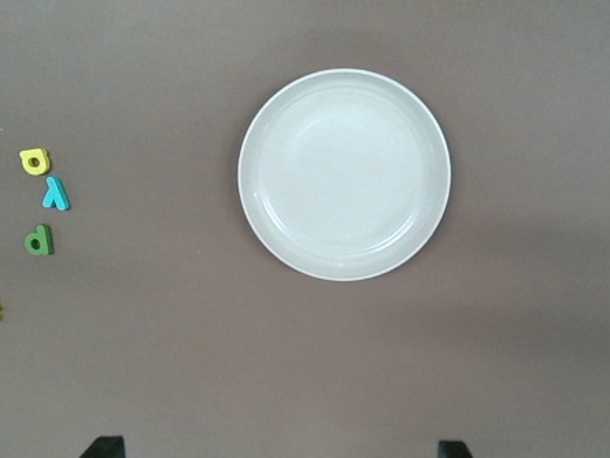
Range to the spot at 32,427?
0.633 m
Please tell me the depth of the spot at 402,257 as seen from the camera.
0.520 m
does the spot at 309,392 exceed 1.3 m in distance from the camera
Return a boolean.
false
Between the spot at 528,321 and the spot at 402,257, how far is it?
0.158 m
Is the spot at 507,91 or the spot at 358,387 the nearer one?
the spot at 507,91
